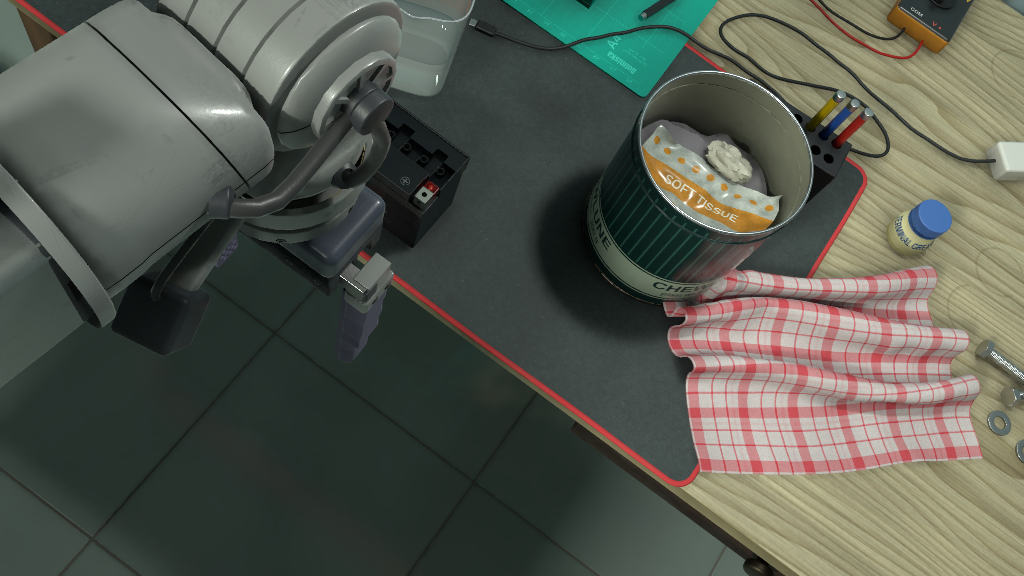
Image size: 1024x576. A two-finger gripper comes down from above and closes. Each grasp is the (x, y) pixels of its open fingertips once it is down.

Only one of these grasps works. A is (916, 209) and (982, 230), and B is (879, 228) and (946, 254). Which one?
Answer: B

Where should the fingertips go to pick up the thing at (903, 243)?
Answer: [[893, 205], [934, 256]]

